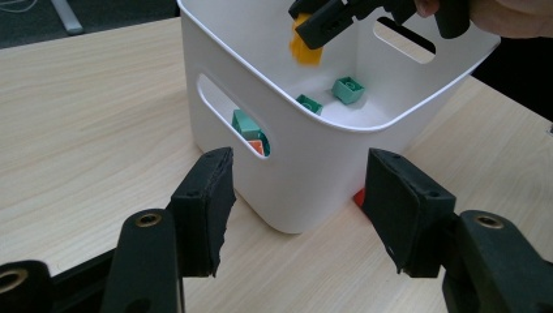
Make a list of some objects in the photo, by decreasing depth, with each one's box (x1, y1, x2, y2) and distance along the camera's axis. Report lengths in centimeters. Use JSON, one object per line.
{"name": "green block", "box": [333, 77, 365, 104], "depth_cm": 37.2}
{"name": "green block", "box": [296, 94, 322, 115], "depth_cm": 34.1}
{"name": "orange block", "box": [353, 188, 365, 209], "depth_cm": 29.1}
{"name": "green block", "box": [232, 110, 261, 141], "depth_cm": 28.6}
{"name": "orange block", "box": [248, 140, 265, 155], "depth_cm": 28.2}
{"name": "white plastic bin", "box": [179, 0, 500, 233], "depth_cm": 14.0}

